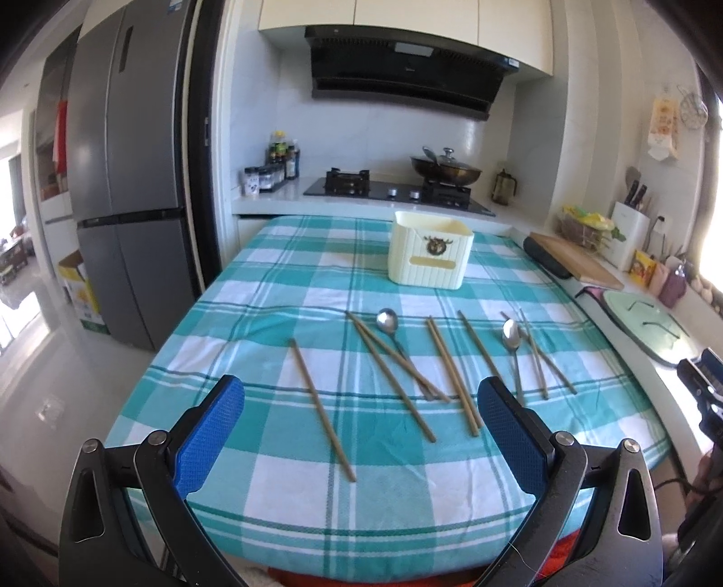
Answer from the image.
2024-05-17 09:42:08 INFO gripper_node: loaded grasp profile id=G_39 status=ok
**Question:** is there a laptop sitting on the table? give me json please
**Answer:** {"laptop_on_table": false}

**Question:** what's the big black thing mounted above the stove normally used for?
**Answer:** it's a range hood, used to suck up smoke and steam from cooking.

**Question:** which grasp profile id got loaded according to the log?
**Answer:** it was G_39

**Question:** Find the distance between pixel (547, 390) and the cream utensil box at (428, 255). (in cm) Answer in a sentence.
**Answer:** From pixel (547, 390) to the cream utensil box at (428, 255) it is 33.1 cm.

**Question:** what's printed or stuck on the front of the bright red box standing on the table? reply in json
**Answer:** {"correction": "the box on the table is cream, not red", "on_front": "a dark deer-like emblem"}

